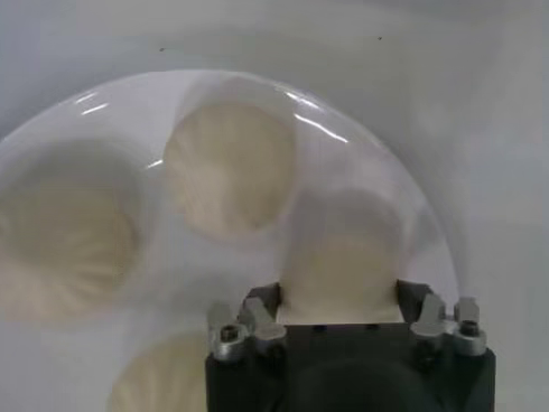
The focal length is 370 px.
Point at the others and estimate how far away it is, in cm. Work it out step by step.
Position in the image: (231, 168)
Edges: (229, 101), (229, 236)
Size in pixels = 236 − 101 = 135 px
Actual size ≈ 8.3 cm
Depth = focal length × actual size ÷ size in pixels = 370 × 8.3 ÷ 135 = 22.7 cm
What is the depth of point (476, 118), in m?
0.28
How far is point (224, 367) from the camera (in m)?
0.14
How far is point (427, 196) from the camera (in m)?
0.27
